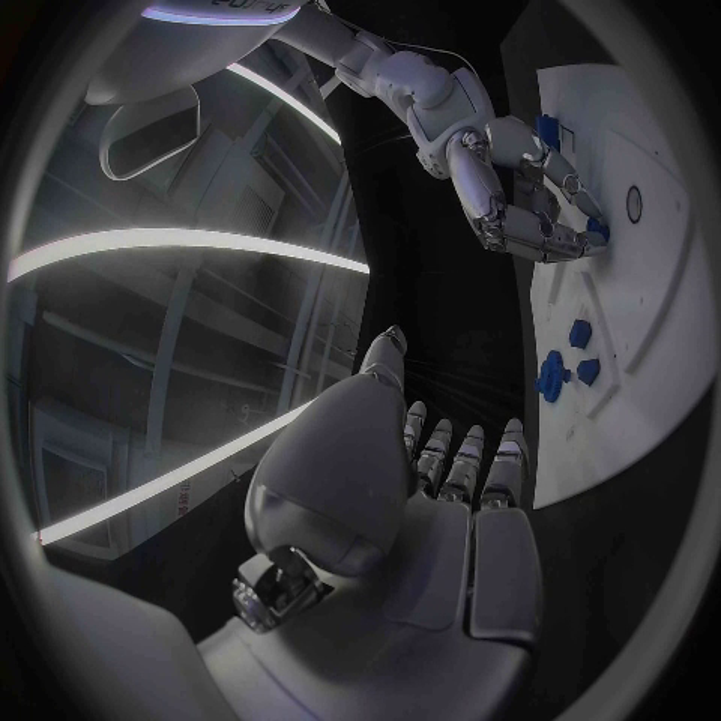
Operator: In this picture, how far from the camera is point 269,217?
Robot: 2.16m
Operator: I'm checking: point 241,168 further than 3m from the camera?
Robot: No
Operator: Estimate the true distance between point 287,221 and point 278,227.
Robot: 0.16m
